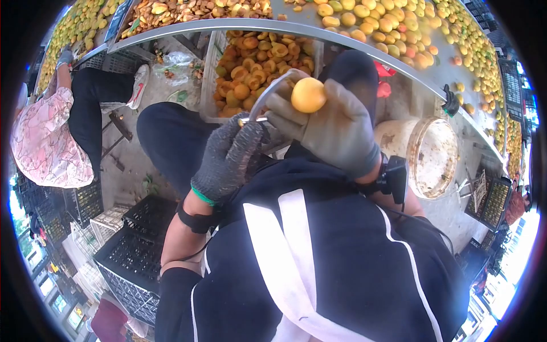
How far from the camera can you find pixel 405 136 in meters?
0.530

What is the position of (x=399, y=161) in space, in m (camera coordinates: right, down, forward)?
(0.162, -0.012, 0.190)

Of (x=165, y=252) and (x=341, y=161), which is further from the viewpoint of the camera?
(x=165, y=252)

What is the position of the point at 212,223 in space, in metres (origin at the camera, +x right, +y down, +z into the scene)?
(-0.107, 0.088, 0.270)

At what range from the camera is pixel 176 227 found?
0.247 meters

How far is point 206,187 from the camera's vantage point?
0.219m

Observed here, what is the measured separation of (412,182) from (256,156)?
594 mm

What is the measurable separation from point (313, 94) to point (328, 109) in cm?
3.8

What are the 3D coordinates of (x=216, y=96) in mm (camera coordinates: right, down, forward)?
(-202, -250, 529)

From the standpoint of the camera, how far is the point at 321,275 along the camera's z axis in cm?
13.5

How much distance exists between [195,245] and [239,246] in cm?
13.2

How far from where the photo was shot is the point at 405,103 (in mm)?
785

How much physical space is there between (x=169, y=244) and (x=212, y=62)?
522 millimetres

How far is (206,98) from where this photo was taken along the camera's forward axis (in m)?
0.481

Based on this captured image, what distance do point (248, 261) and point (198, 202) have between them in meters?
0.119

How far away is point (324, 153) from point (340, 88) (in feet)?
0.283

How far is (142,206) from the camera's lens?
0.736m

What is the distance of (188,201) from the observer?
0.767ft

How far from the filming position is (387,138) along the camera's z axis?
645 millimetres
